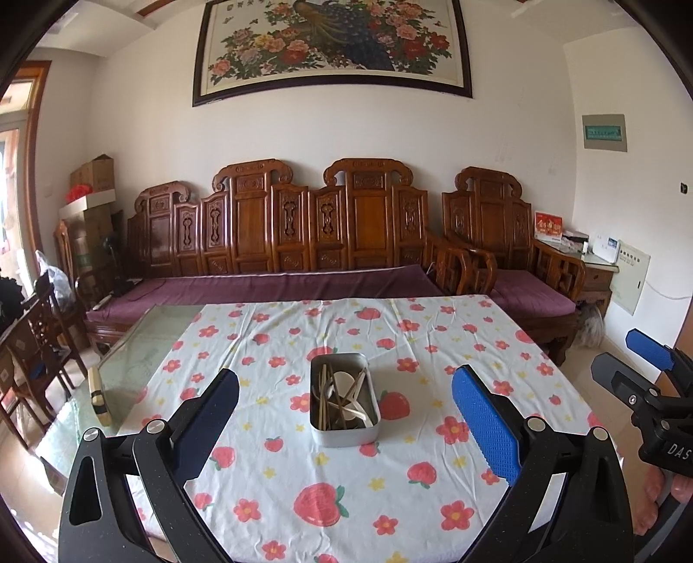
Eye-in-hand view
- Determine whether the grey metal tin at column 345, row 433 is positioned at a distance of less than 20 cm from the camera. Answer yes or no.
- No.
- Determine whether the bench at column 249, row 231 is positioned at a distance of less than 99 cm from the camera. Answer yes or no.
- No.
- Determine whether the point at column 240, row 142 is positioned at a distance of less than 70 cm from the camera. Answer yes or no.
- No.
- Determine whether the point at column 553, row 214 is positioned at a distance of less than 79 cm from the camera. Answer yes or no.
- No.
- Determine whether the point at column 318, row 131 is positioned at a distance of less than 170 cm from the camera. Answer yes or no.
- Yes.
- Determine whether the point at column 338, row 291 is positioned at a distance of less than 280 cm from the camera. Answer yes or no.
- Yes.
